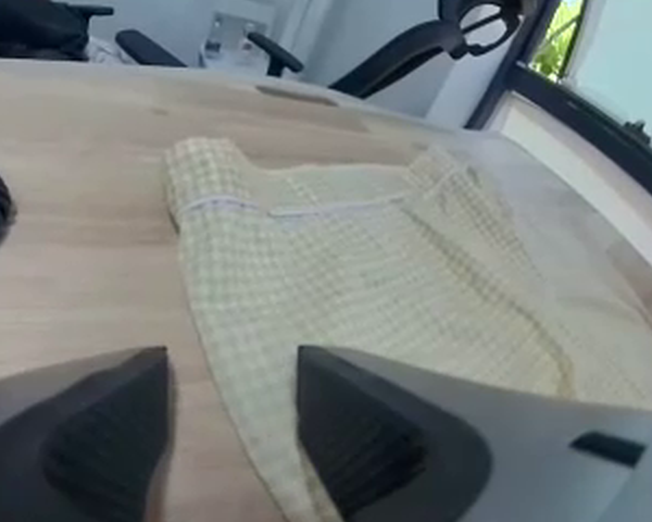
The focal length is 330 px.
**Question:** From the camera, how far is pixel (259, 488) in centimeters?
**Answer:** 9.6

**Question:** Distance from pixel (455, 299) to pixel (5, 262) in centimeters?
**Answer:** 23.1

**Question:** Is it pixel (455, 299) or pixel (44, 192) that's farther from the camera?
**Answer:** pixel (455, 299)

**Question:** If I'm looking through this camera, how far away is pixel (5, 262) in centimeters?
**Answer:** 9.1

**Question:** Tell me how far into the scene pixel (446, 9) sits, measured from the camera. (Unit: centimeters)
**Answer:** 44.2

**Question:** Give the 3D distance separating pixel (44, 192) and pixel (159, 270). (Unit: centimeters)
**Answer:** 7.5

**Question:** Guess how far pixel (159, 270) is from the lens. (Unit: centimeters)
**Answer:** 12.8

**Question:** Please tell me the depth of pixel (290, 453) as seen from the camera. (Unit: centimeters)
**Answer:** 11.9

